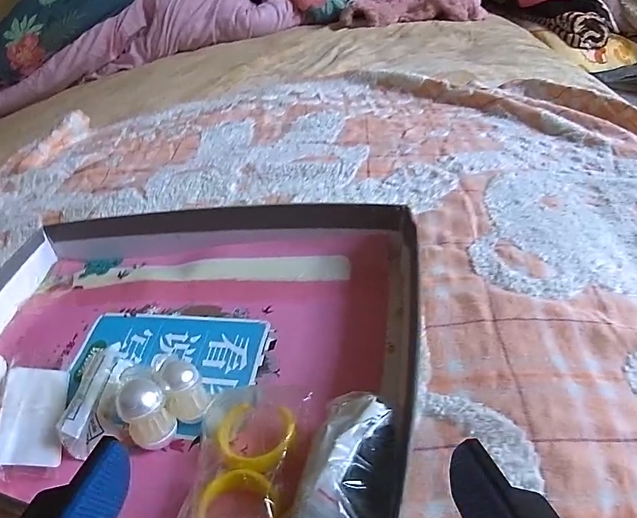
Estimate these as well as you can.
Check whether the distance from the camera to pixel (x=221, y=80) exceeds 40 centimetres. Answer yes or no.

Yes

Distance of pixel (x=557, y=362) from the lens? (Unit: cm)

21.5 centimetres

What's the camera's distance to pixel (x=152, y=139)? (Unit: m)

0.595 metres

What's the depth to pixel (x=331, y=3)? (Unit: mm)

1290 millimetres

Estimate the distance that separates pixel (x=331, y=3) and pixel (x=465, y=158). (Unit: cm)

111.1 centimetres

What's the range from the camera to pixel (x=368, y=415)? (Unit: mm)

170 millimetres

